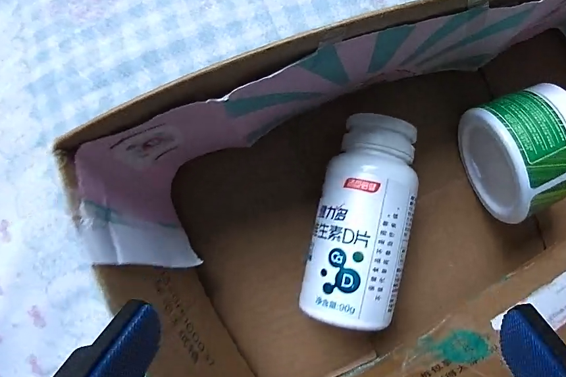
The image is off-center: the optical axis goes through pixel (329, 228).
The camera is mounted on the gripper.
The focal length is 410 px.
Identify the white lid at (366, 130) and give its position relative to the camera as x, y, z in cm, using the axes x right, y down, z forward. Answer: 1.6, -2.9, 19.3
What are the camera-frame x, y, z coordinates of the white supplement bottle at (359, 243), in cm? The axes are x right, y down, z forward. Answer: 1.2, 2.3, 17.9
